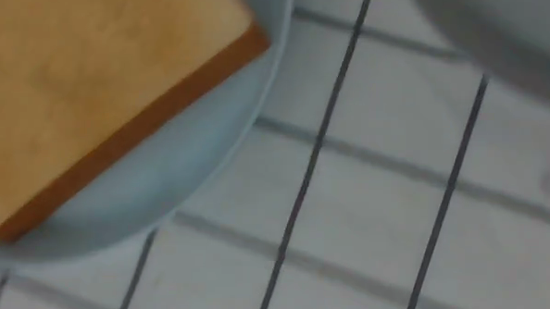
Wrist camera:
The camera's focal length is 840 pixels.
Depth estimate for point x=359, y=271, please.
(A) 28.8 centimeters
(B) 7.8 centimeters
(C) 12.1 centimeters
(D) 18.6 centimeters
A
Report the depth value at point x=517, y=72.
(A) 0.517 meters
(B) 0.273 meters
B
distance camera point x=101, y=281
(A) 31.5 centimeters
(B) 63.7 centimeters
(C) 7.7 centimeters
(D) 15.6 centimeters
A
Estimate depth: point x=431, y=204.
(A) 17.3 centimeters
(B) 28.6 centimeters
B
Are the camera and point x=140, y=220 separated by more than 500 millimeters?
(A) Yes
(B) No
B
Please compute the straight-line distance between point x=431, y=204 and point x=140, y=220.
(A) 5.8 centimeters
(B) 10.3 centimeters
B
